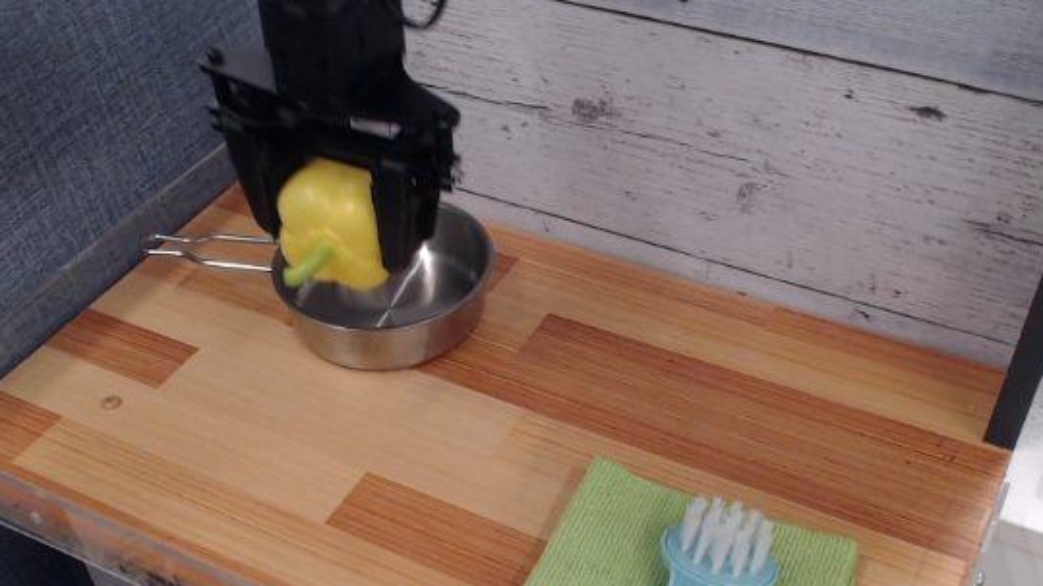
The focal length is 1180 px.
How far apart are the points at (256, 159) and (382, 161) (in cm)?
5.4
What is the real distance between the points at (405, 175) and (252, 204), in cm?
7.7
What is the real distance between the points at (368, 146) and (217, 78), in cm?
6.4
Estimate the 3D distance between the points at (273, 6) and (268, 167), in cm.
7.1
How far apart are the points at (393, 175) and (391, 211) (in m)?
0.02
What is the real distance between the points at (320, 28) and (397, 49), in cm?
4.8
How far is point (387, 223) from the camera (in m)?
0.43
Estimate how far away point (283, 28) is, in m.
0.39
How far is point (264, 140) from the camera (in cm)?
43.1
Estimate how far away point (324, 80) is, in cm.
39.7
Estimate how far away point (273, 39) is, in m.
0.40
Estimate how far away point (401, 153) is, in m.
0.41
